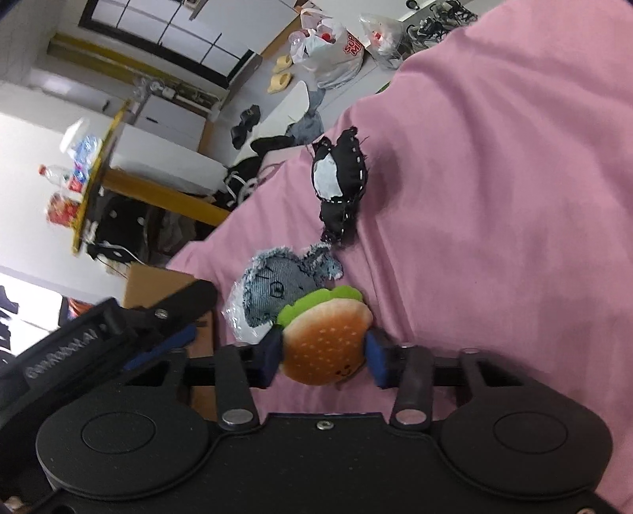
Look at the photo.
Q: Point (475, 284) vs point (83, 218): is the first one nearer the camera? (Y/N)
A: Y
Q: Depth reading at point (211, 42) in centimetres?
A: 205.4
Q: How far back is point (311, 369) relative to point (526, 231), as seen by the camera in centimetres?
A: 2.5
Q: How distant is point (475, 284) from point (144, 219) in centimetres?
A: 148.4
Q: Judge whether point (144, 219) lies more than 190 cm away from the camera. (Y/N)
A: N
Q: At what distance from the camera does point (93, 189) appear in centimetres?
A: 59.8
